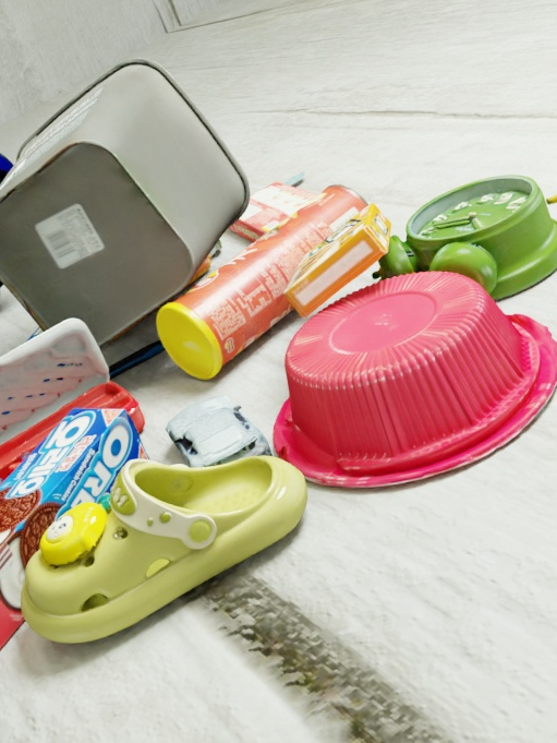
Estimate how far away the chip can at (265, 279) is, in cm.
86.6
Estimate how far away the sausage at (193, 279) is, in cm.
102.7
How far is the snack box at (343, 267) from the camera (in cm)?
75.7
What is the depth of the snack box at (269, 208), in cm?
107.3
